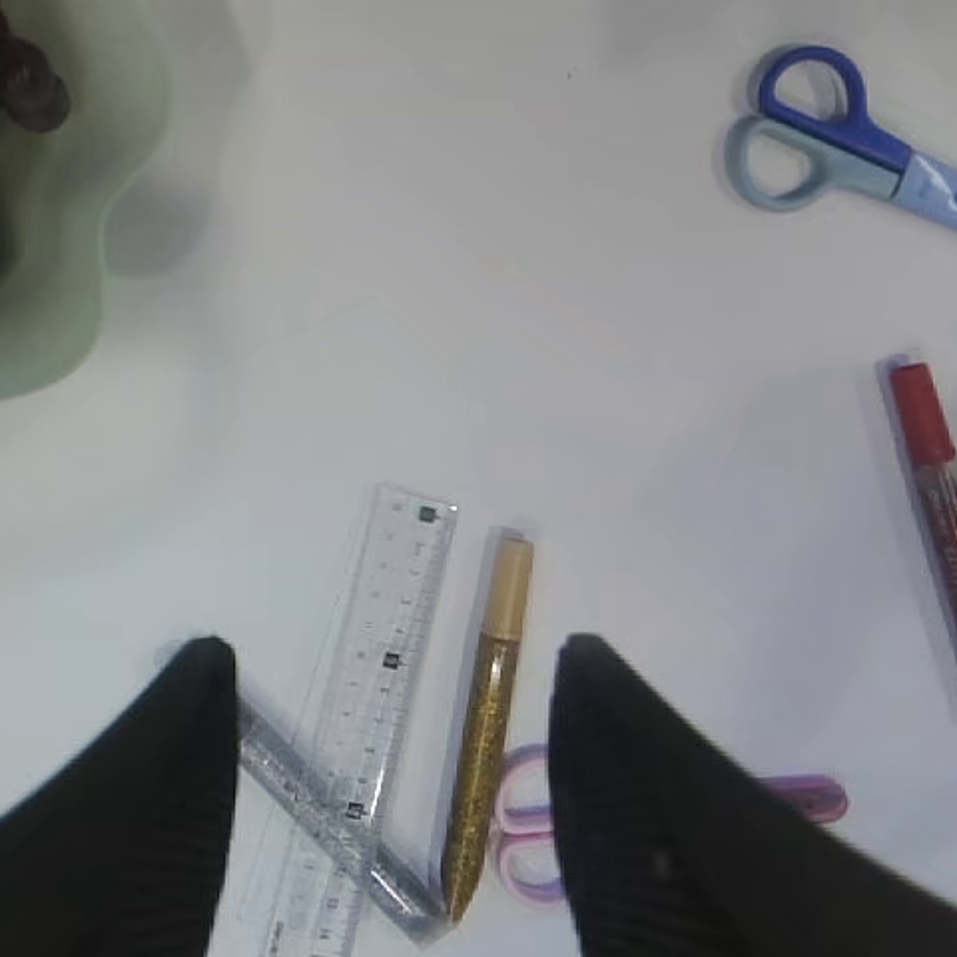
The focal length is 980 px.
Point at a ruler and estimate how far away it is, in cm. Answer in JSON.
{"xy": [397, 583], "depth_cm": 33.0}
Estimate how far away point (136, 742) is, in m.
0.091
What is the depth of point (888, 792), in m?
0.347
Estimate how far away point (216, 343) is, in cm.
32.2
